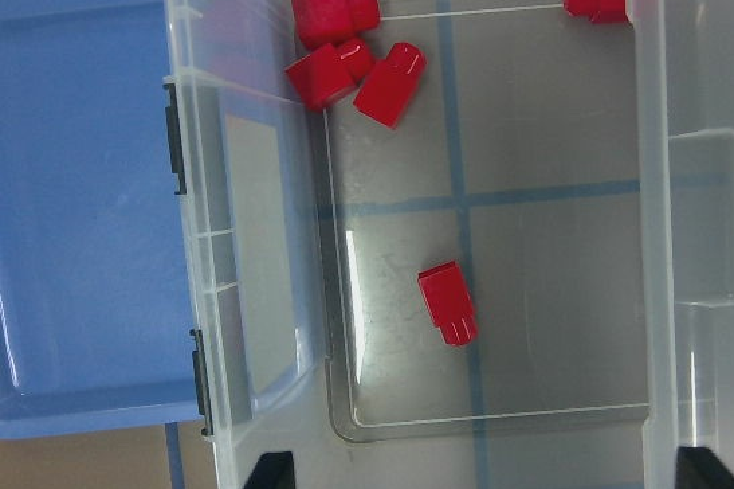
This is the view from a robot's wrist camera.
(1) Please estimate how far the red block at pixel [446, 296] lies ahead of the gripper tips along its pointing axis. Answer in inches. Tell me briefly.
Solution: Around 10.9 inches forward.
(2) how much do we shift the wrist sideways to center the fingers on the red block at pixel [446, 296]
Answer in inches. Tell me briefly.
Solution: My estimate is 0.2 inches left.
